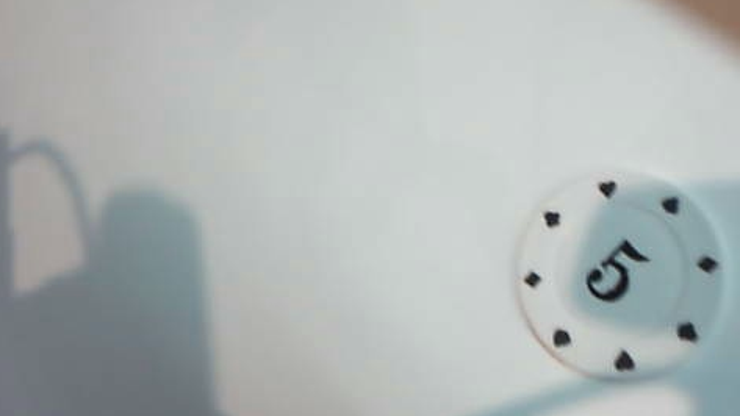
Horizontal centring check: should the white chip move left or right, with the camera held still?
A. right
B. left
B. left
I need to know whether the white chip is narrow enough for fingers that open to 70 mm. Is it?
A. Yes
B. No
A. Yes
